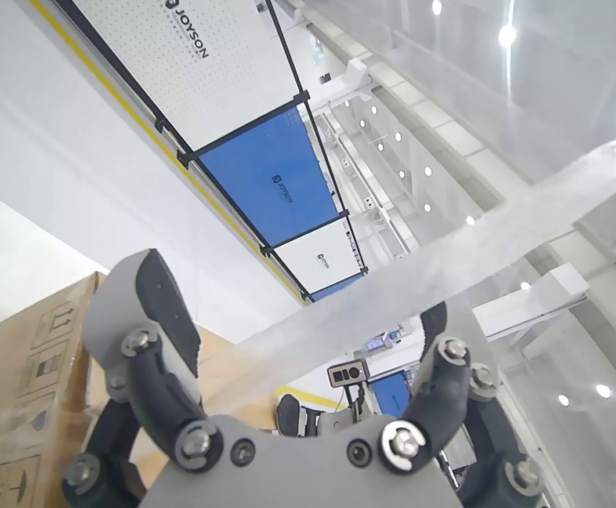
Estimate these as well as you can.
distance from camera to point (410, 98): 9.08 metres
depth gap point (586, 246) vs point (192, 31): 5.19 metres
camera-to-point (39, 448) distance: 0.16 metres
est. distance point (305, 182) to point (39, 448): 2.90 metres
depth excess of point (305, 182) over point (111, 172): 1.45 metres
